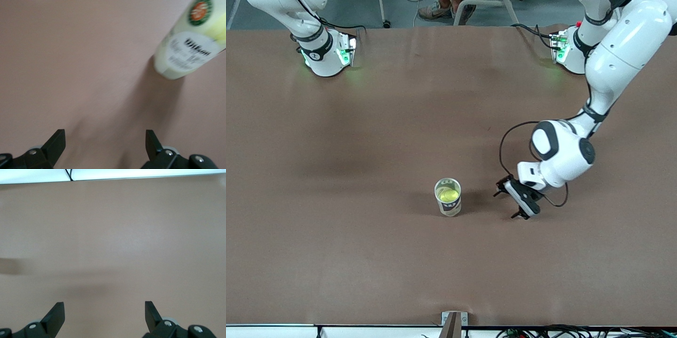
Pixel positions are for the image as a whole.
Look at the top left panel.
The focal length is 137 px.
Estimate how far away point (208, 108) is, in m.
0.222
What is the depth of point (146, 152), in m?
0.179
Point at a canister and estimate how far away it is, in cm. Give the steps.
Location: (187, 38)
Endpoints: (175, 24), (216, 54)
Span in the image = √((216 − 175)² + (54 − 24)²) = 51 px
True span ≈ 5.9 cm
Distance from the camera = focal length × true span / span in the image = 137 × 5.9 / 51 = 15.8 cm
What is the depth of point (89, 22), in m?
0.253
